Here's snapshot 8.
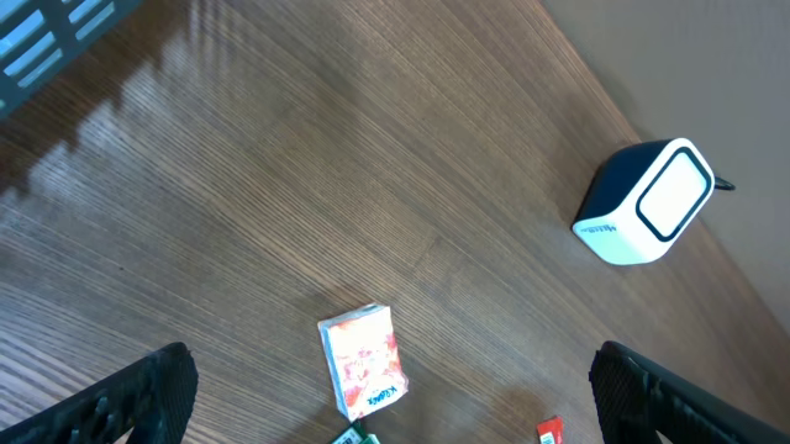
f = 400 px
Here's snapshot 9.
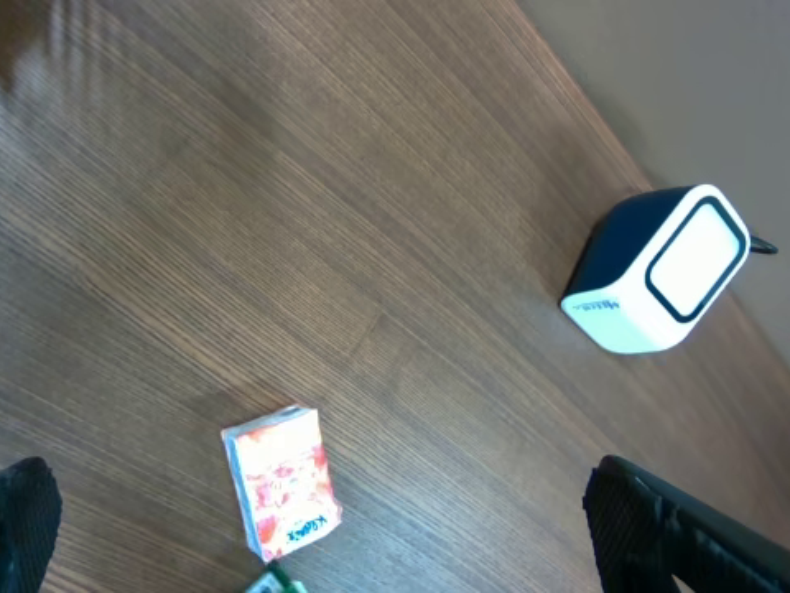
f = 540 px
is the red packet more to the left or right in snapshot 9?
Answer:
Left
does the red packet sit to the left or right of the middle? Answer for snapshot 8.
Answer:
Right
